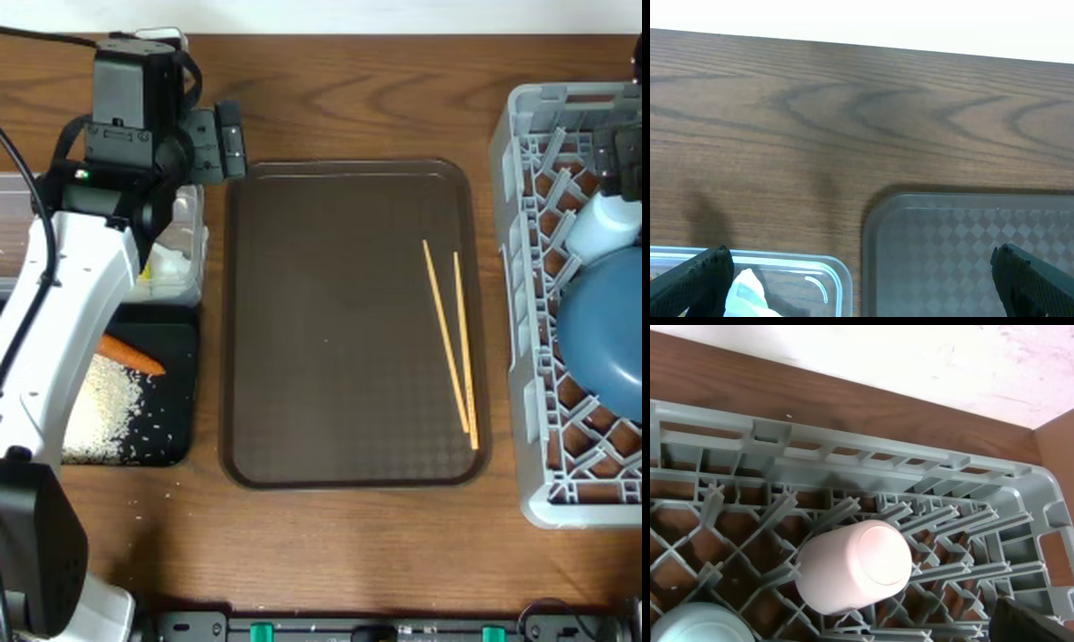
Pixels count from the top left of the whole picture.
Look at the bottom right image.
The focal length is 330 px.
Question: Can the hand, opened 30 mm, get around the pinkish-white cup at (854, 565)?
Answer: No

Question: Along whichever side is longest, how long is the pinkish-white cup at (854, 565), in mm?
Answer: 100 mm

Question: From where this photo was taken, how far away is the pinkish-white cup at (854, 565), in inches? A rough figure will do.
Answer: 9 in

